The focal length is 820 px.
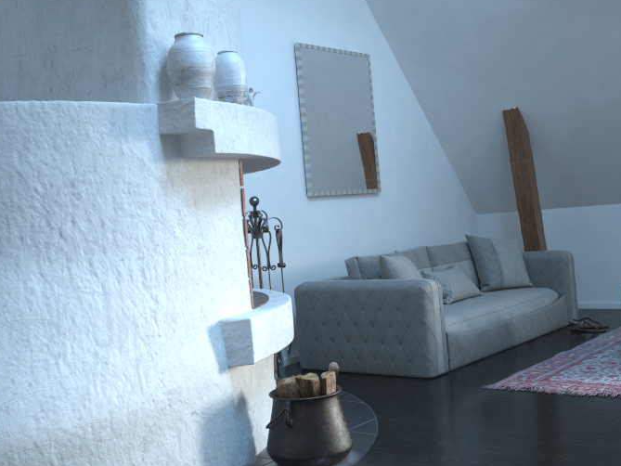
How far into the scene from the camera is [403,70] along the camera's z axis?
7.47 meters

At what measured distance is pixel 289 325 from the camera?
13.4 feet

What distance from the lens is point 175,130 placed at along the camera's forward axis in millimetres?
3355

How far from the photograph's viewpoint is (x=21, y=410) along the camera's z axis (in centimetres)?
277

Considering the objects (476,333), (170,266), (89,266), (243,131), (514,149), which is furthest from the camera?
(514,149)

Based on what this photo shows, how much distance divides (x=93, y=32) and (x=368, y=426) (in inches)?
90.9

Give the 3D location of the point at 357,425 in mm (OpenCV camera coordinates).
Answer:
(239, 976, 4206)

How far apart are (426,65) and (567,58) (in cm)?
123

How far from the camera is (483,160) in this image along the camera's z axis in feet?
25.8

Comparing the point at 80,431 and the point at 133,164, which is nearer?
the point at 80,431

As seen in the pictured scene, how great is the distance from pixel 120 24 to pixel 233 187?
0.88 m

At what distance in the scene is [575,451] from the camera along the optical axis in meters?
3.49

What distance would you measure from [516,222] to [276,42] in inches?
131

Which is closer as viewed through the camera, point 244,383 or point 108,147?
point 108,147

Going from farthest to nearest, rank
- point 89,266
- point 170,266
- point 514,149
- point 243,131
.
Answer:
1. point 514,149
2. point 243,131
3. point 170,266
4. point 89,266

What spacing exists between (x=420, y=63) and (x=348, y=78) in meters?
0.89

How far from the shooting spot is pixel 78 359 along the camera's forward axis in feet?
9.79

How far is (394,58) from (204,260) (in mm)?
4361

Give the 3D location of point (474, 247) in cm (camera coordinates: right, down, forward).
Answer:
(136, 12, 687)

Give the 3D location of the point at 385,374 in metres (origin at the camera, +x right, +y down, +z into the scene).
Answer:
(0.48, 0.91, 5.36)

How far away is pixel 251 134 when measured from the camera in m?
3.71

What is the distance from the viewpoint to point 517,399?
447 centimetres

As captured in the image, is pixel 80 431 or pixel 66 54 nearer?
pixel 80 431
